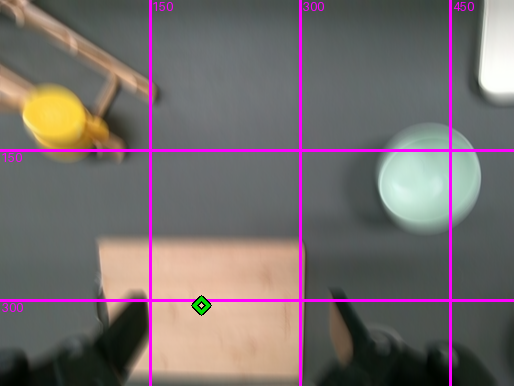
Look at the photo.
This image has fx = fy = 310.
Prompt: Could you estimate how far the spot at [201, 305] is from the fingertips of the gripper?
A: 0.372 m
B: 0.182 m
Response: A

